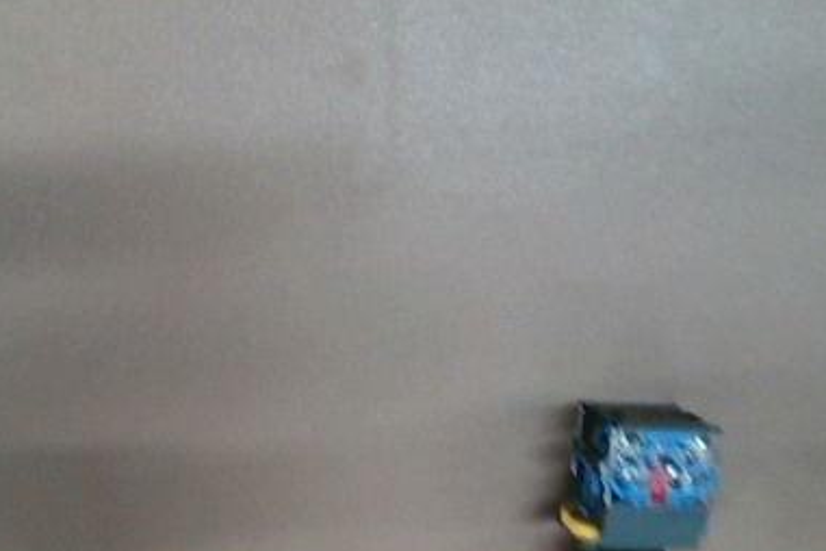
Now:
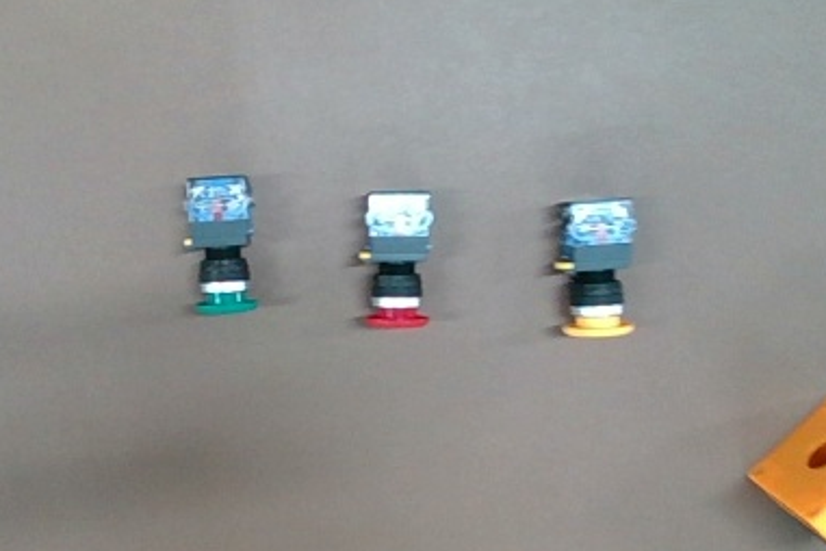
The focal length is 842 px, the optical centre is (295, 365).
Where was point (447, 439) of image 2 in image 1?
out of view
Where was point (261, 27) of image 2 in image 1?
[415, 86]
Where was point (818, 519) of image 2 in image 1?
out of view
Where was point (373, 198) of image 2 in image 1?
[617, 435]
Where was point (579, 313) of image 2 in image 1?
out of view
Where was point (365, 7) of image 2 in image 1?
[620, 65]
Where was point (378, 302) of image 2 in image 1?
out of view
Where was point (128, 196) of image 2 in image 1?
[129, 385]
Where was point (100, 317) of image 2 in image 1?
out of view
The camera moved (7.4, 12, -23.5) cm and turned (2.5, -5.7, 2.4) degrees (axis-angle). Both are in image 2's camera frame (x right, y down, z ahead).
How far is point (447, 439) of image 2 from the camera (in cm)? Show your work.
In image 1: out of view, so can't triangulate
Estimated depth ≈ 52.2 cm
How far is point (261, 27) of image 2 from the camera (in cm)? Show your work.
In image 1: (415, 86)
Lens distortion: small
Without the rotation = (415, 86) rotated by (-2.5, 5.7, -2.4) degrees = (489, 115)
Parallax in x = 489 − 261 = 228 px
Pixels from centre = 489 − 295 = 194 px
Depth = (focal length × move right − pixels from centre × move ahead) ÷ parallax = (842 × 7.4 − 194 × (-23.5)) ÷ 228 = (6230.8 − (-4559)) ÷ 228 = 10789.8 ÷ 228 = 47.3 cm
